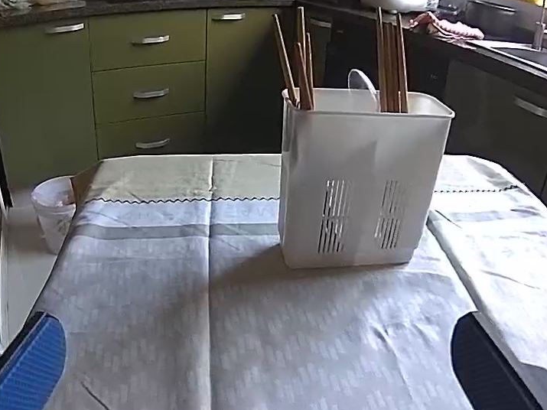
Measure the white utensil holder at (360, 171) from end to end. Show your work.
Physical size ≈ 16.1 cm
Endpoints: (362, 265), (369, 94)
Size in pixels = √((369 - 362)² + (265 - 94)²) = 171 px
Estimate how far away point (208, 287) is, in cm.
40.9
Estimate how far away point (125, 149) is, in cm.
190.3
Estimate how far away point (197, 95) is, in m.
1.926
